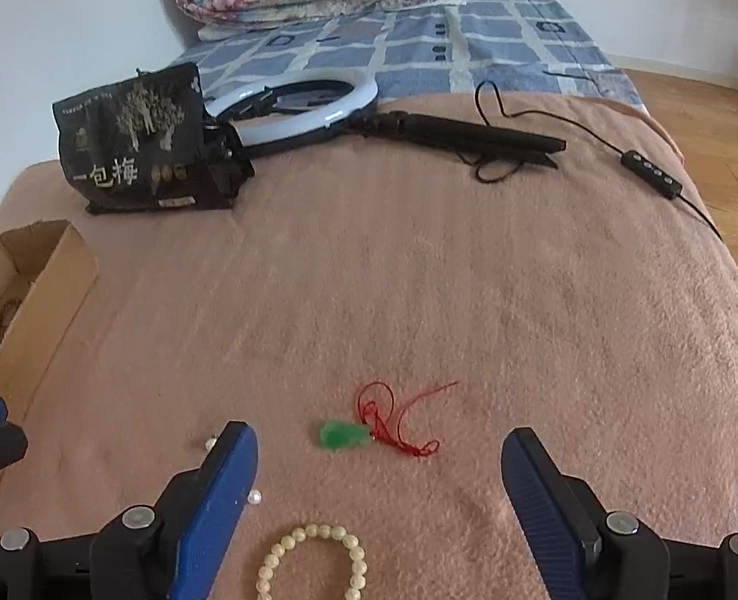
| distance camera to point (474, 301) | 0.307 metres. |
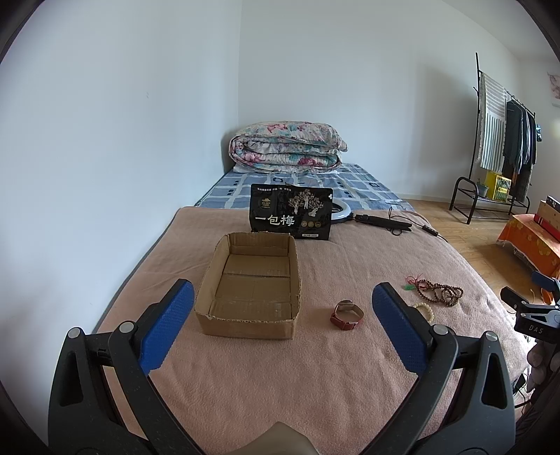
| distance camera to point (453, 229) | 1.377 metres. |
